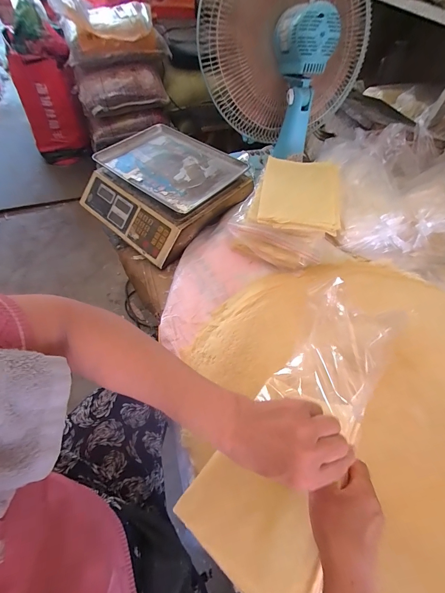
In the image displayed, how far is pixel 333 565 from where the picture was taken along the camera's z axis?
241 mm

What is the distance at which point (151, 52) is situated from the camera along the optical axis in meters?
1.309

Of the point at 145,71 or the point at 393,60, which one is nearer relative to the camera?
the point at 393,60

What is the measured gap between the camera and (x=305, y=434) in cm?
23.9

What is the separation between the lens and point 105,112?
4.542 ft

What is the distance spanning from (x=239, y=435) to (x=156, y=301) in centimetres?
41.0

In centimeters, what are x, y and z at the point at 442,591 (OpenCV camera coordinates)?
(23.6, 31.6, 30.6)

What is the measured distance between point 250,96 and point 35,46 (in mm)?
1199

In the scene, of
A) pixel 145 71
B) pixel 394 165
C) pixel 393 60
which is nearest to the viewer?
pixel 394 165

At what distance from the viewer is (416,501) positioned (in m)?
0.361

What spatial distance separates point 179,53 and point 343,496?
1.789 metres

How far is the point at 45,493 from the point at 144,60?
65.35 inches

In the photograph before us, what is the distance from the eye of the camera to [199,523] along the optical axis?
1.032 ft

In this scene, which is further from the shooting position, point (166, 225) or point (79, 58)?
point (79, 58)

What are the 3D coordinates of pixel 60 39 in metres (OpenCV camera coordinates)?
(-0.740, -1.177, 1.309)

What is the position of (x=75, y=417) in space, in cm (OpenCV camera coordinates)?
(-26.1, 21.5, 51.0)

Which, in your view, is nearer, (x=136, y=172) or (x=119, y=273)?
(x=136, y=172)

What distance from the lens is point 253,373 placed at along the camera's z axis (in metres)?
0.442

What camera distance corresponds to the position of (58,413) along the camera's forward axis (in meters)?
0.242

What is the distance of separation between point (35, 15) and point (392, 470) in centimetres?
202.4

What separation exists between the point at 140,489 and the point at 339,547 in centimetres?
35.1

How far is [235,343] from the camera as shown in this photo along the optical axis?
47.0 centimetres

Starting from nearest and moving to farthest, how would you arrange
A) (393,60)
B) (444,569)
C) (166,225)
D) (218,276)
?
(444,569)
(218,276)
(166,225)
(393,60)
